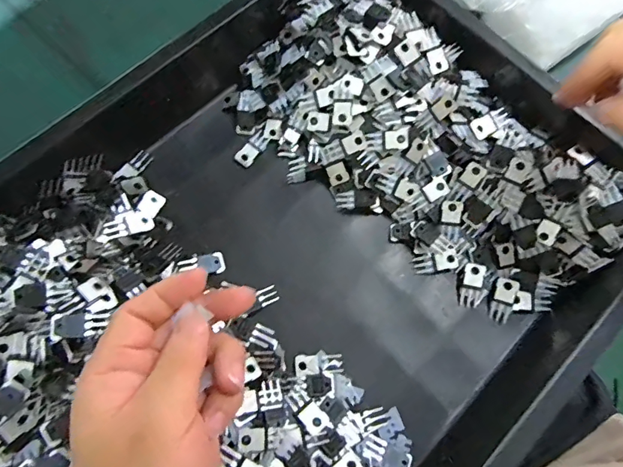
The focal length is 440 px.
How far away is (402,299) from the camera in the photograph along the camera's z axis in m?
0.351

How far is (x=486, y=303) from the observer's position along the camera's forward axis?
0.350 meters

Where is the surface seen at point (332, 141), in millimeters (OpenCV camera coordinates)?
(17, -76, 364)

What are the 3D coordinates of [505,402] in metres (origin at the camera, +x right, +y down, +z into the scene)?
(0.145, 0.127, 0.328)

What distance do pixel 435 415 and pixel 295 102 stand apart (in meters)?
0.272

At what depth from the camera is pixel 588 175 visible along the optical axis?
1.115 ft

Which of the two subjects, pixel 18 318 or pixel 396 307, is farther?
pixel 396 307

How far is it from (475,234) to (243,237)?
18.9 cm

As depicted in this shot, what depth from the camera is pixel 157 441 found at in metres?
0.185

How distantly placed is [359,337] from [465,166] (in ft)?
0.530

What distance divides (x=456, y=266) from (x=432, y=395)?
0.335 ft

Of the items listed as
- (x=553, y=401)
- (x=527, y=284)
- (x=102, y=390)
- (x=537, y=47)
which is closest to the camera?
(x=102, y=390)

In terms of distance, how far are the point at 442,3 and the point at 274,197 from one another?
213 millimetres

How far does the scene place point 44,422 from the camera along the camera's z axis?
265 mm

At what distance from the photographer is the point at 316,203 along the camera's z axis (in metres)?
0.370

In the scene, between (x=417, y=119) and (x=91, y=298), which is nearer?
(x=91, y=298)

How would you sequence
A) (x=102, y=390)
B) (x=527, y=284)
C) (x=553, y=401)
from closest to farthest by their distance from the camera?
1. (x=102, y=390)
2. (x=553, y=401)
3. (x=527, y=284)

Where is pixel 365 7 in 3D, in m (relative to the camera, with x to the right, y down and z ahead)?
(0.043, -0.180, 0.349)

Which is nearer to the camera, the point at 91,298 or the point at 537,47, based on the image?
the point at 91,298

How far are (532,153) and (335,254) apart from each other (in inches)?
6.97

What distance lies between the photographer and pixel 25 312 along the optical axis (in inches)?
11.12

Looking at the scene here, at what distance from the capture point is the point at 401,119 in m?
0.351

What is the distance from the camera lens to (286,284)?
35.0cm
